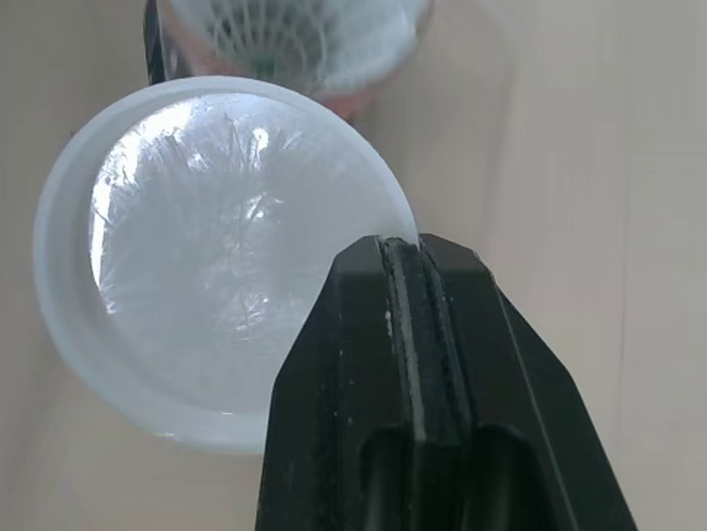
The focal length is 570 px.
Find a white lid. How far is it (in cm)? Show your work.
Position in the image: (198, 210)
Edge pixels: (96, 389), (310, 100)
Span in pixels = √((310 - 96)² + (389 - 100)²) = 360 px
True span ≈ 6.7 cm
Depth = focal length · true span / span in pixels = 570 · 6.7 / 360 = 10.6 cm
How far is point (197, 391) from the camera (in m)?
0.111
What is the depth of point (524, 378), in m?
0.061
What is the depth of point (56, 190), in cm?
10.3
